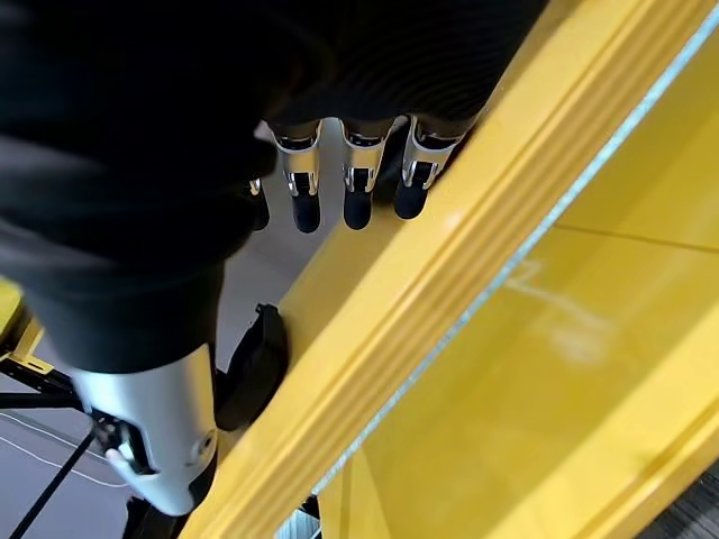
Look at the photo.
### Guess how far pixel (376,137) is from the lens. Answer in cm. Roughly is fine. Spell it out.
Fourteen centimetres

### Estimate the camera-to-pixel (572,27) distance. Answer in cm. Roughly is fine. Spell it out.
Twenty-three centimetres

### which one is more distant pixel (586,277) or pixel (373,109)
Pixel (586,277)

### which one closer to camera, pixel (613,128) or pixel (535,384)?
Pixel (613,128)

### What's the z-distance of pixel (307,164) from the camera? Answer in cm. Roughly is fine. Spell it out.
Fifteen centimetres

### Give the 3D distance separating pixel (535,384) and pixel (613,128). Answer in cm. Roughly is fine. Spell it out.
Forty centimetres

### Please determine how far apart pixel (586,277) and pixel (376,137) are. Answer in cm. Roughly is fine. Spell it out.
Fifty centimetres

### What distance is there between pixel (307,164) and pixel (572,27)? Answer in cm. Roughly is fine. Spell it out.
Twenty-two centimetres

